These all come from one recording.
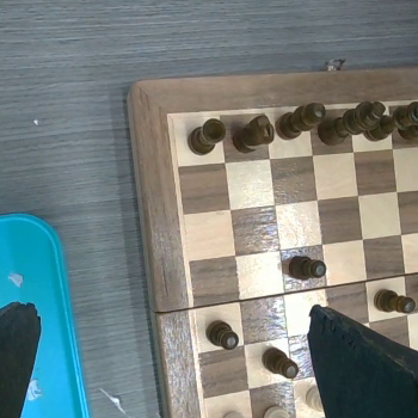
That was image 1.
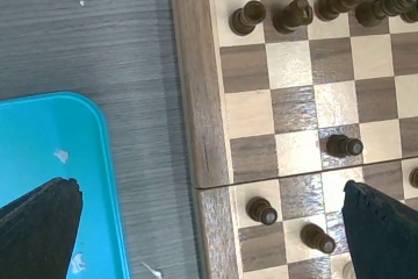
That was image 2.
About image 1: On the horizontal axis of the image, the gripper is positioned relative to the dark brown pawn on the left.
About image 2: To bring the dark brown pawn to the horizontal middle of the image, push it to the left.
